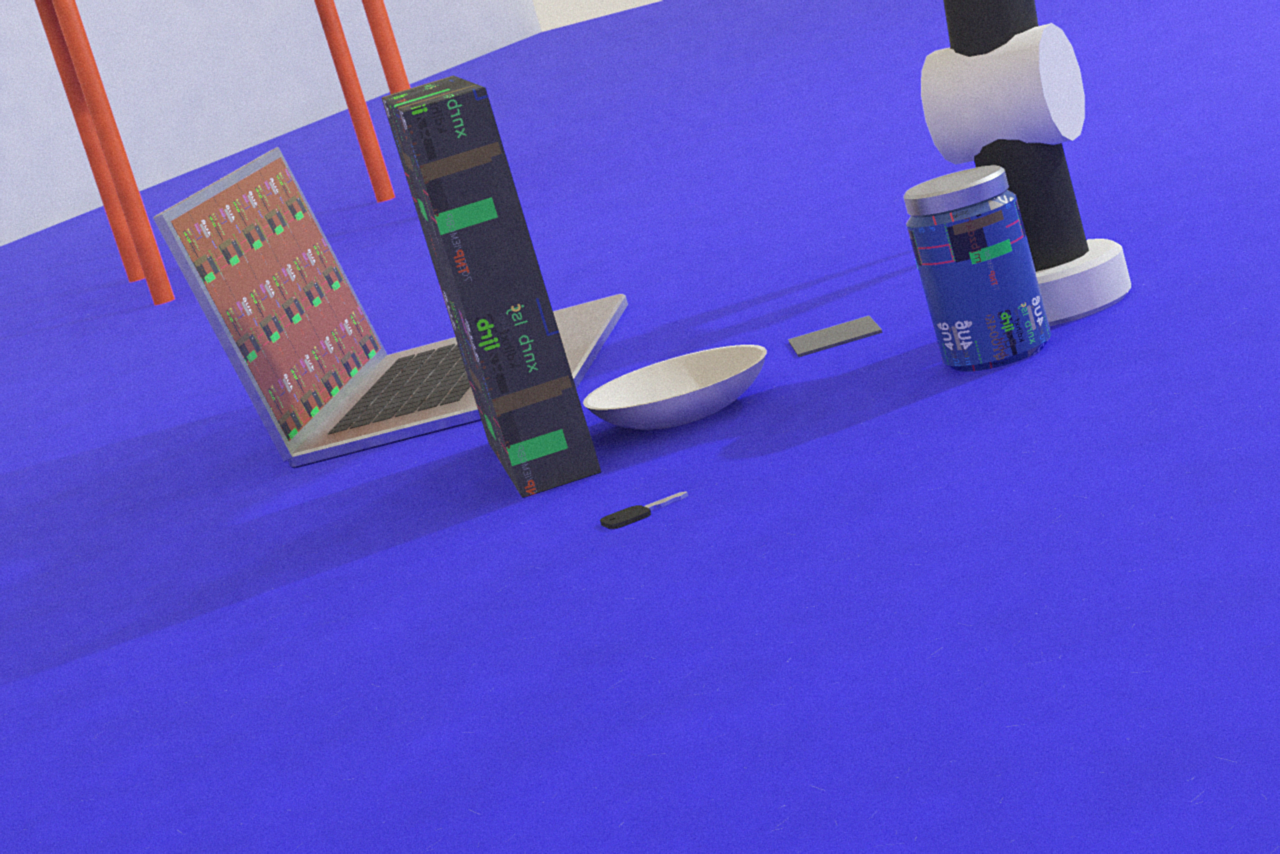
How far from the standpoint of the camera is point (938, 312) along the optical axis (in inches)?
64.74

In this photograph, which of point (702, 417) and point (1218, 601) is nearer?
point (1218, 601)

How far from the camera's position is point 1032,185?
1.704 meters

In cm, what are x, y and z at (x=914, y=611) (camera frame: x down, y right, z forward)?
(8.8, 13.1, 121.0)

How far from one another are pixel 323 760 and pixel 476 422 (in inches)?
28.50

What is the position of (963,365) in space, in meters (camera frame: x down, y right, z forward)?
(-0.040, 0.209, 1.644)

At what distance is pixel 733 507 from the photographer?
58.69 inches

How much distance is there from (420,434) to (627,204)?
1.016m

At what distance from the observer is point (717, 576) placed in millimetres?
1362

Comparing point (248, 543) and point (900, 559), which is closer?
point (900, 559)

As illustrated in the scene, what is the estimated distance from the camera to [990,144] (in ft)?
5.596

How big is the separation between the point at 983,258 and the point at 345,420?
63.6cm

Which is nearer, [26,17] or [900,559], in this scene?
[900,559]

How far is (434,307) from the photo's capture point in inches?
101.87

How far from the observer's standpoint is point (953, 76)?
1700mm

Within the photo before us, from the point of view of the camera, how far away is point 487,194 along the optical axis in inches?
64.06

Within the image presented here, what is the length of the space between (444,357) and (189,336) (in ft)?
2.581
